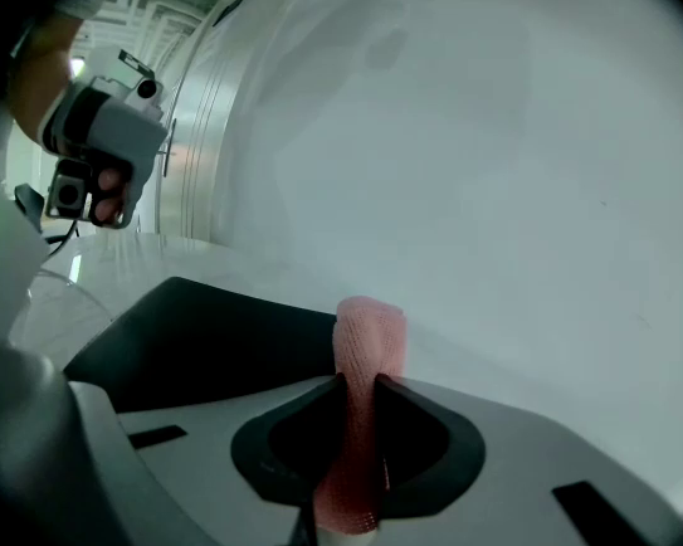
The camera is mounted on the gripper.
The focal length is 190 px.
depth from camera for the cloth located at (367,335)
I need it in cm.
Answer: Its depth is about 11.6 centimetres.
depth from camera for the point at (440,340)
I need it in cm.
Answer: Its depth is about 23.2 centimetres.
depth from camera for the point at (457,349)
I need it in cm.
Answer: Its depth is about 22.1 centimetres.
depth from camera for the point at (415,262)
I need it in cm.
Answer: Its depth is about 23.5 centimetres.
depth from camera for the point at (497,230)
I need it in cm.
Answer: Its depth is about 17.4 centimetres.
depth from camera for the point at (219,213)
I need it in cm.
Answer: Its depth is about 45.0 centimetres.
